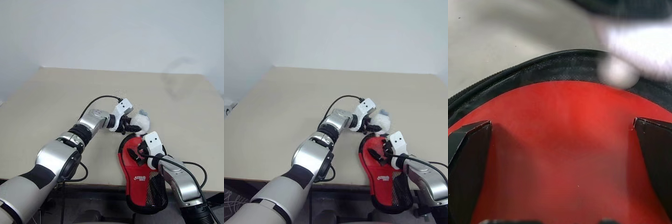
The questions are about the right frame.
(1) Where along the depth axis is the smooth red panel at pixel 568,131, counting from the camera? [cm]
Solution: 10.3 cm.
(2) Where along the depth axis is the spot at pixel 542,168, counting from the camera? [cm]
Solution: 9.3 cm.
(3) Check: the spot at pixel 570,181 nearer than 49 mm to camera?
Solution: No.
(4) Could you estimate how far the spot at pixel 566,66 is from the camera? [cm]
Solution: 12.7 cm.
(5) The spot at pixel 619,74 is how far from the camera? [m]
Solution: 0.125 m.
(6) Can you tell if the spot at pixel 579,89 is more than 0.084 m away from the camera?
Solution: Yes.
